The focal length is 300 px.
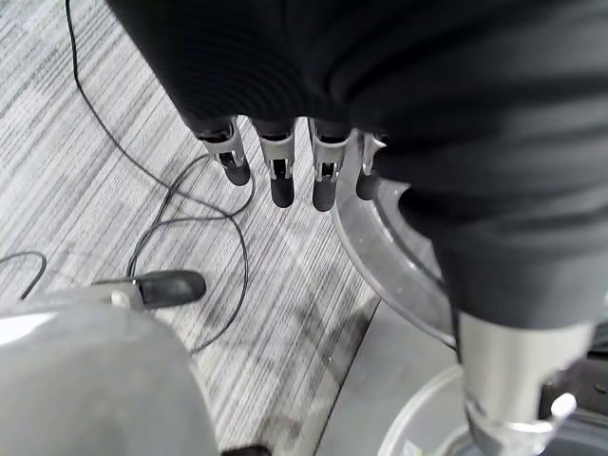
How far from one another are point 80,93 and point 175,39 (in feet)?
1.966

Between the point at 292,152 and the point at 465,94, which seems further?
the point at 292,152

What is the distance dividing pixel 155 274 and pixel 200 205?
142mm

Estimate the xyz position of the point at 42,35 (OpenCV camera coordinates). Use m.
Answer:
(-0.444, -0.345, 0.477)

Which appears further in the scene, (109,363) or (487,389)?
(109,363)

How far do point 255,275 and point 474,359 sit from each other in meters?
0.503

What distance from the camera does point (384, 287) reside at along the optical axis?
0.293 m

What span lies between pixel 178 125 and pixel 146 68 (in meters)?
0.112

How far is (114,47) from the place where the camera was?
51.6cm

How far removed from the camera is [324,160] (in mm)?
141

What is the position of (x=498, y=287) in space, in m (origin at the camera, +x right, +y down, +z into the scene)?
(0.041, 0.009, 0.065)

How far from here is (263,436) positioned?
53.7 centimetres

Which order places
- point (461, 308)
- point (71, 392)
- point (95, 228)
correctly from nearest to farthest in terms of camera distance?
point (461, 308) < point (71, 392) < point (95, 228)

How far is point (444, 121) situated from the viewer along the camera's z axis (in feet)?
0.163

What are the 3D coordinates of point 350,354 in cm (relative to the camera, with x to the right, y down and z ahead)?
(7.8, 22.5, 60.9)

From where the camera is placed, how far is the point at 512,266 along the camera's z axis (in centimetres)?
6.0

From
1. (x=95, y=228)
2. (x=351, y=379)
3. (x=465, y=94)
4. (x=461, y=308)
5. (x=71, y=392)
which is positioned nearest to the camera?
(x=465, y=94)

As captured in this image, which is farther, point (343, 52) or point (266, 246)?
point (266, 246)

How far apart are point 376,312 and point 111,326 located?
1.655 ft

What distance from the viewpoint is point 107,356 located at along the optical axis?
16.5cm

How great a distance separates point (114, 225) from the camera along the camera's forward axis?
1.617 feet

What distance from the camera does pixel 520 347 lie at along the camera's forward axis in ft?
0.236

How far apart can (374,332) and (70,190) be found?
1.917ft
